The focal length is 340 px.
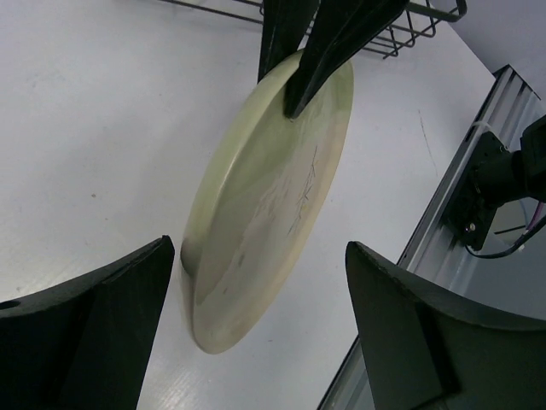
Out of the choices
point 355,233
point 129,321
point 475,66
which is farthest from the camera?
point 475,66

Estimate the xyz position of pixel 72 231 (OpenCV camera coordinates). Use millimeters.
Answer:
(-163, 19, 270)

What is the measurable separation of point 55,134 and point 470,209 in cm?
48.9

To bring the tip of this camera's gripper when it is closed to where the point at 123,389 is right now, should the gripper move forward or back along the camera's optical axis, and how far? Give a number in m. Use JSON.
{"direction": "back", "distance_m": 0.047}

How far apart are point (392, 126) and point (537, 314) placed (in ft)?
1.12

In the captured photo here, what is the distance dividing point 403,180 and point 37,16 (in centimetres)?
43.1

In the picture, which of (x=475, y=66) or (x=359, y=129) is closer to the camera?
(x=359, y=129)

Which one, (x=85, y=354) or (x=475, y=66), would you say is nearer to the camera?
(x=85, y=354)

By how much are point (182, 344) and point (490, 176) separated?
43.2cm

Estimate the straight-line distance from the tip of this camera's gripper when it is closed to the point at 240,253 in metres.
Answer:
0.06

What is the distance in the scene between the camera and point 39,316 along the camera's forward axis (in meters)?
0.07

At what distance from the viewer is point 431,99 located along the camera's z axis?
499 mm

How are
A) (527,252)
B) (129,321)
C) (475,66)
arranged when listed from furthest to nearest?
1. (475,66)
2. (527,252)
3. (129,321)

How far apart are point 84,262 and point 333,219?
0.808ft

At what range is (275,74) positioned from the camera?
0.15 metres

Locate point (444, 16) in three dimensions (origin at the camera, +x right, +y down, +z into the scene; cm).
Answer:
(19.3, -21.3, 37.0)

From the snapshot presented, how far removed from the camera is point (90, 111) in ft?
0.98

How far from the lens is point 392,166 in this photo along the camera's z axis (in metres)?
0.43

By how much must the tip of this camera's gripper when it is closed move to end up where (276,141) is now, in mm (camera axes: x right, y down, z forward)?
(9, -53, 29)

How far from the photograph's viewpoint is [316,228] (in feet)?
1.19

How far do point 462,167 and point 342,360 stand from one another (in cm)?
32.1

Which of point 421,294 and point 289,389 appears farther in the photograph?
point 289,389

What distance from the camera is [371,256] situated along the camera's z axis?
12.0cm

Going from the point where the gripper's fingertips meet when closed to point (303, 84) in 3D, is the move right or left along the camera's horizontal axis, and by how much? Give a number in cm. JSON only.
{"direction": "right", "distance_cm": 2.1}

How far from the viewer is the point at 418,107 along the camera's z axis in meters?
0.48

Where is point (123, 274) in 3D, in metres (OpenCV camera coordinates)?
(-0.045, 0.021, 0.102)

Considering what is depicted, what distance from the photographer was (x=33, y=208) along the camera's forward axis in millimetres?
263
